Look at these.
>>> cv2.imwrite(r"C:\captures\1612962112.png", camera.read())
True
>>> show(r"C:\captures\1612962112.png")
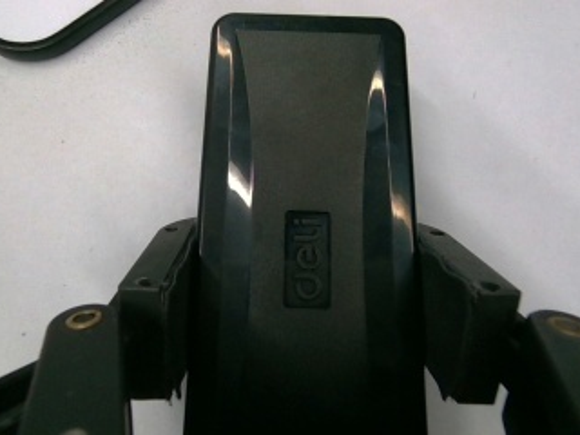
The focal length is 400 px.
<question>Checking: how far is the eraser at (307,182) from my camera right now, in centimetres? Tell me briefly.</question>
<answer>7.9 centimeters.</answer>
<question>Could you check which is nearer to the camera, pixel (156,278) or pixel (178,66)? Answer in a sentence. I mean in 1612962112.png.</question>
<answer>That's pixel (156,278).</answer>
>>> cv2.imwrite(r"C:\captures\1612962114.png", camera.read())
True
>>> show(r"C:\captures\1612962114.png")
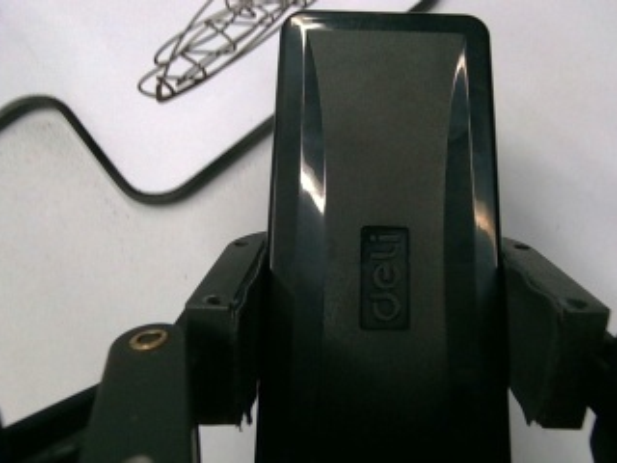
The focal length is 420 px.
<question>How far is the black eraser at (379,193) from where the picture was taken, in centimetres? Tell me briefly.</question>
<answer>7.7 centimeters or so.</answer>
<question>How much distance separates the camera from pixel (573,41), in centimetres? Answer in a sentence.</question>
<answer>The depth is 16.1 centimeters.</answer>
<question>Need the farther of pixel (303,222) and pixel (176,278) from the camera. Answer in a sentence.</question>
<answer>The more distant is pixel (176,278).</answer>
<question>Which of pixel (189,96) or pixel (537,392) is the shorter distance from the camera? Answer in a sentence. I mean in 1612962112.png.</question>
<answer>Pixel (537,392) is closest.</answer>
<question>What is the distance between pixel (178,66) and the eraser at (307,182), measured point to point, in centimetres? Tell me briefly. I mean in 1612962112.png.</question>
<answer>Roughly 7.3 centimeters.</answer>
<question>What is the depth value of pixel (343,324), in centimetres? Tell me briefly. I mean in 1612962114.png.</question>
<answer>Close to 7.4 centimeters.</answer>
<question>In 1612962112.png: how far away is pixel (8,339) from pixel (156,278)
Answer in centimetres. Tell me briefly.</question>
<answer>About 7.0 centimeters.</answer>
